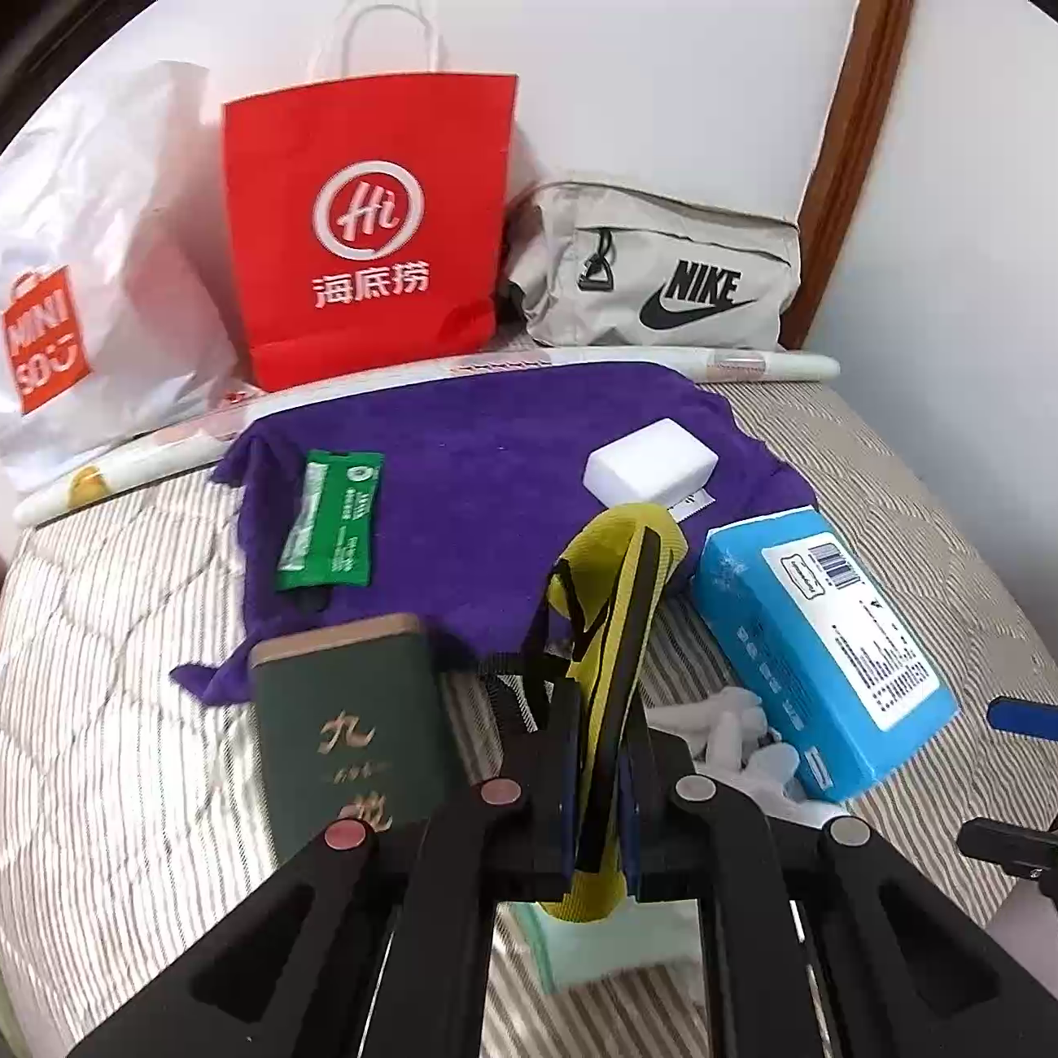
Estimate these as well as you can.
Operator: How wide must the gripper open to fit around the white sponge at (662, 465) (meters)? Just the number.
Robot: 0.054
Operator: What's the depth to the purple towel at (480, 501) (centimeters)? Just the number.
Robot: 31.7
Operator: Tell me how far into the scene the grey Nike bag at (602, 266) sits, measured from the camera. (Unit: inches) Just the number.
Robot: 15.7
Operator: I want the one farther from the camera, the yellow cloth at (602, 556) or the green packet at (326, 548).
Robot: green packet
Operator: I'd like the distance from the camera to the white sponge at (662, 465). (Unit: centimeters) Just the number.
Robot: 31.5
